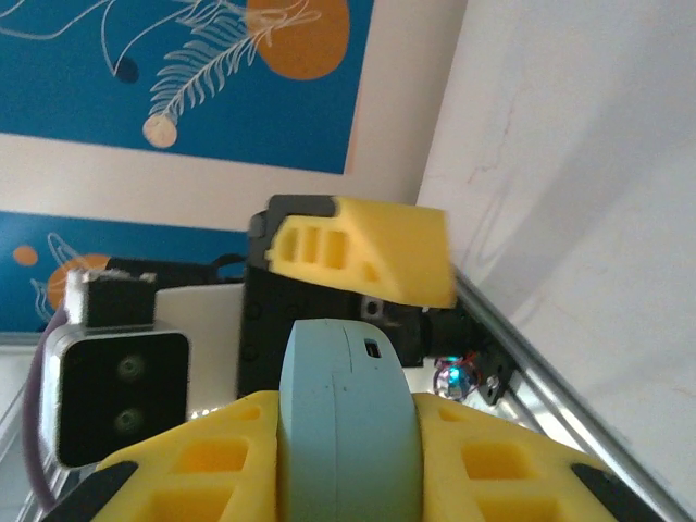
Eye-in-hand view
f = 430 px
Query: Need the farther of the surface at (261, 430) and the surface at (224, 392) from the camera. Use a full sentence.
Result: Of the pair the surface at (261, 430) and the surface at (224, 392), the one farther out is the surface at (224, 392).
Query: Need the farther of the surface at (204, 281) and the surface at (455, 464) from the camera. Use a full sentence.
Result: Of the pair the surface at (204, 281) and the surface at (455, 464), the one farther out is the surface at (204, 281).
Query: Need the farther of the surface at (552, 363) and the surface at (120, 470) from the camera. Use a full sentence.
Result: Of the pair the surface at (552, 363) and the surface at (120, 470), the one farther out is the surface at (552, 363).
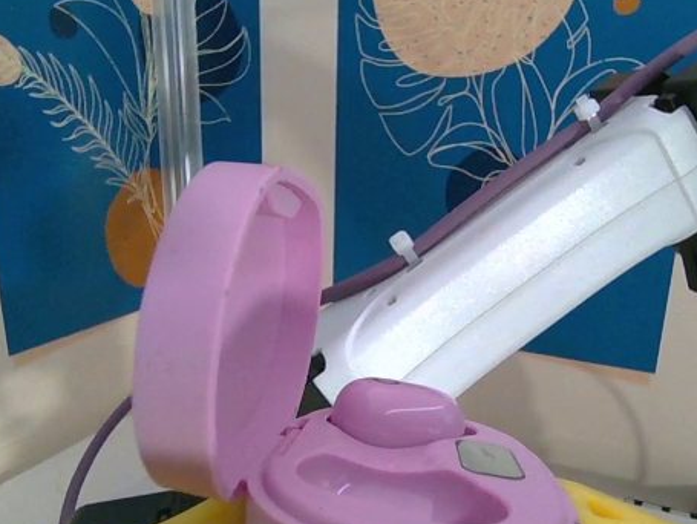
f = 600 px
Query: Need the farther of the surface at (589, 331) and the surface at (267, 115) from the camera. Use a full sentence.
Result: Of the pair the surface at (589, 331) and the surface at (267, 115), the one farther out is the surface at (267, 115).
Query: Need the farther of the surface at (109, 406) and the surface at (680, 483) from the camera. Use a full sentence.
Result: Of the pair the surface at (109, 406) and the surface at (680, 483), the one farther out is the surface at (109, 406).
Query: Need the farther of the surface at (500, 448) and the surface at (513, 396) from the camera. Use a full sentence.
Result: Of the pair the surface at (500, 448) and the surface at (513, 396), the one farther out is the surface at (513, 396).
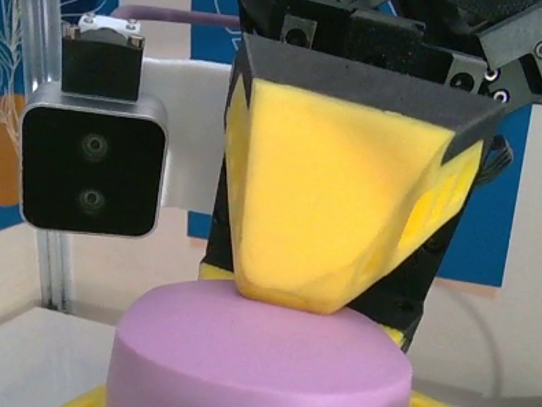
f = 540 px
Query: Need the farther of the surface at (179, 185) and the surface at (334, 122) from the camera. Use a full sentence.
Result: Of the pair the surface at (179, 185) and the surface at (334, 122), the one farther out is the surface at (179, 185).
Query: Need the farther of the surface at (231, 299) and the surface at (169, 237) from the camera. Use a full sentence.
Result: Of the pair the surface at (231, 299) and the surface at (169, 237), the one farther out is the surface at (169, 237).
Query: Need the farther of the surface at (463, 370) and the surface at (331, 161) from the camera. Use a full sentence.
Result: Of the pair the surface at (463, 370) and the surface at (331, 161), the one farther out is the surface at (463, 370).
